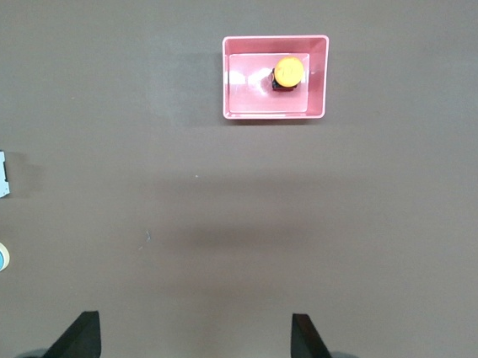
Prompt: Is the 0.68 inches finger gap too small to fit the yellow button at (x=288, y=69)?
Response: yes

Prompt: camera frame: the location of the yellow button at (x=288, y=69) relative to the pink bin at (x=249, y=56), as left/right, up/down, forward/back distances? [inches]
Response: right by 1.9 inches, down by 1.9 inches, back by 2.7 inches

